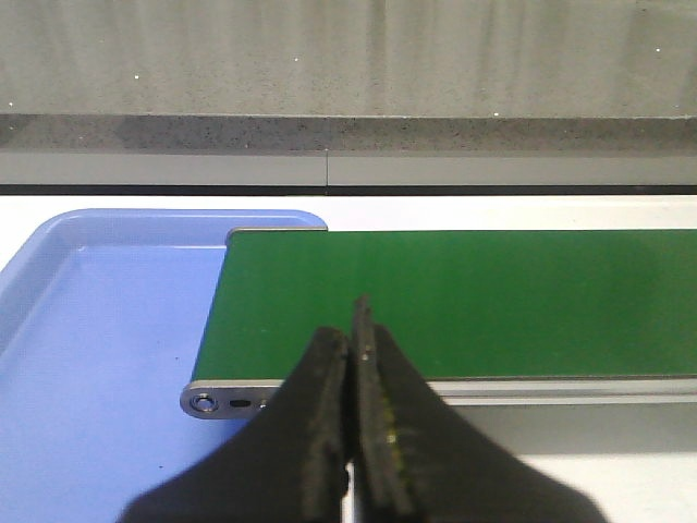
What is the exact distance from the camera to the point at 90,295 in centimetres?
45.0

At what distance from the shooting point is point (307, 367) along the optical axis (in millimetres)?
92

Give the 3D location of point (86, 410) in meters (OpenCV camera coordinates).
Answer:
(-0.174, 0.113, 0.359)

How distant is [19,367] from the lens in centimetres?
38.6

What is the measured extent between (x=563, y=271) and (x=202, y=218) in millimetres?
314

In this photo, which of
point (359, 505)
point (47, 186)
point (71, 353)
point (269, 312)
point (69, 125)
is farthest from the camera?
point (47, 186)

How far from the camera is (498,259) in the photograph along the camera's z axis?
0.396 metres

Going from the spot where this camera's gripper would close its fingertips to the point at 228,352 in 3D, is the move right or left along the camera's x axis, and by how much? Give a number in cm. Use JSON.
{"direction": "left", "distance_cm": 7.1}

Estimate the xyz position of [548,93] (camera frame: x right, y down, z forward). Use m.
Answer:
(0.221, -0.163, 0.600)

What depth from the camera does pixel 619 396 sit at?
318 millimetres

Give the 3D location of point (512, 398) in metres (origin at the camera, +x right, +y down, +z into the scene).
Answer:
(0.094, 0.092, 0.313)

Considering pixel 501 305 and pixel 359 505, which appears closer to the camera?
pixel 359 505

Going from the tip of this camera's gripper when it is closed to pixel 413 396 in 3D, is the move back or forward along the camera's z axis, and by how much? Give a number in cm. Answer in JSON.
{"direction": "back", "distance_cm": 3.4}

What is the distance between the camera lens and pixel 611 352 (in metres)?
0.325

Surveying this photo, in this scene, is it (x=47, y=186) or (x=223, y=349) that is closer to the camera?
(x=223, y=349)

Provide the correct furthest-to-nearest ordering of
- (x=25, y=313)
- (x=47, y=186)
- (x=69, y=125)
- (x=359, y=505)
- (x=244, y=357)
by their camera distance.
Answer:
(x=47, y=186) → (x=69, y=125) → (x=25, y=313) → (x=244, y=357) → (x=359, y=505)

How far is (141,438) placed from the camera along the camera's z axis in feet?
1.125

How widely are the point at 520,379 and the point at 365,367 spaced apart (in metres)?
0.243

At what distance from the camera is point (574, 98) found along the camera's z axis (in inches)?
23.11

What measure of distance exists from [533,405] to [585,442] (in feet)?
0.213

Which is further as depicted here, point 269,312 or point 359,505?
point 269,312

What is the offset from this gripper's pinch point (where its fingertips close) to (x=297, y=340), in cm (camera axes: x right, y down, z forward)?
(-3.1, 2.8, 21.1)

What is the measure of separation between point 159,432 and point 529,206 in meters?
0.432

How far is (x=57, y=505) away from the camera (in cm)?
30.7

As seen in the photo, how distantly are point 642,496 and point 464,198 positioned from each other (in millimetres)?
342

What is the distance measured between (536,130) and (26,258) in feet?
1.590

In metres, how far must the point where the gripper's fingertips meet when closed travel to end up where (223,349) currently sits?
0.219
